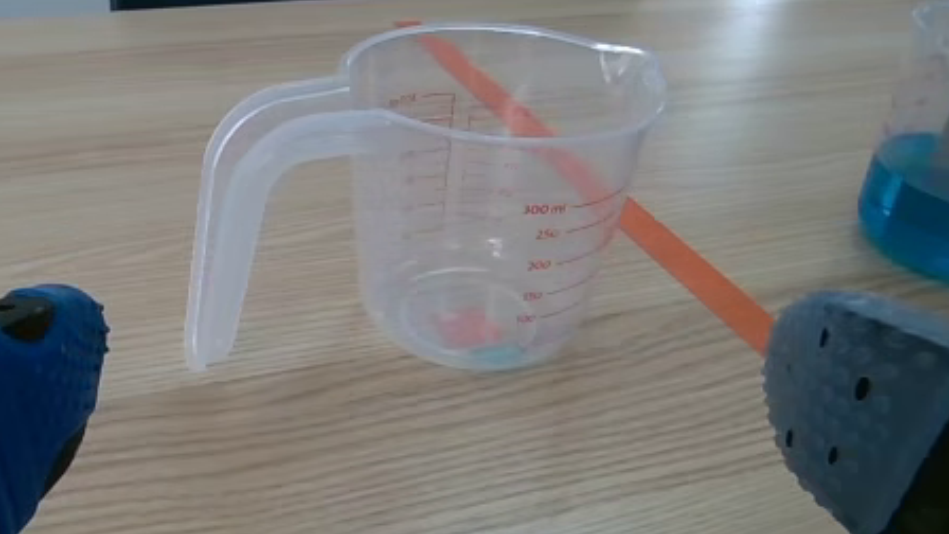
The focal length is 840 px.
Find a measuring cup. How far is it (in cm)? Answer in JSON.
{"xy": [464, 248], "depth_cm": 23.5}
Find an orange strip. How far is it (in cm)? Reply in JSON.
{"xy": [700, 278], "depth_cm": 32.1}
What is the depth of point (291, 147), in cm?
22.6
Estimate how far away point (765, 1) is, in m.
0.64
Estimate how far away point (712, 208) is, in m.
0.37
